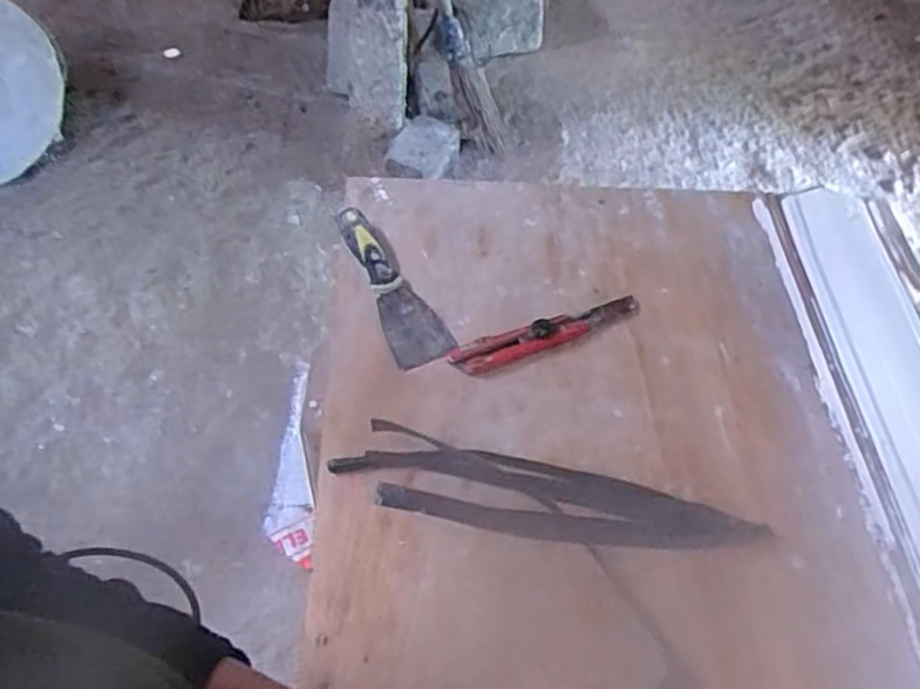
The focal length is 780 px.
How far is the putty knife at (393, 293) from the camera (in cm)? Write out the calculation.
Opposite edges: (353, 207), (431, 362)
True size across the line of sight ≈ 16.7 cm
Size in the image = √((431 − 353)² + (362 − 207)²) = 174 px
Depth = focal length × true size ÷ size in the image = 780 × 16.7 ÷ 174 = 74.9 cm
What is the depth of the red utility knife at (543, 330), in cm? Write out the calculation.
Opposite edges: (456, 367), (637, 301)
True size across the line of sight ≈ 17.9 cm
Size in the image = √((637 − 456)² + (367 − 301)²) = 193 px
Depth = focal length × true size ÷ size in the image = 780 × 17.9 ÷ 193 = 72.3 cm
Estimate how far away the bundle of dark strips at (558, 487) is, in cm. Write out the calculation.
Opposite edges: (373, 431), (771, 532)
True size across the line of sight ≈ 33.0 cm
Size in the image = √((771 − 373)² + (532 − 431)²) = 411 px
Depth = focal length × true size ÷ size in the image = 780 × 33.0 ÷ 411 = 62.6 cm
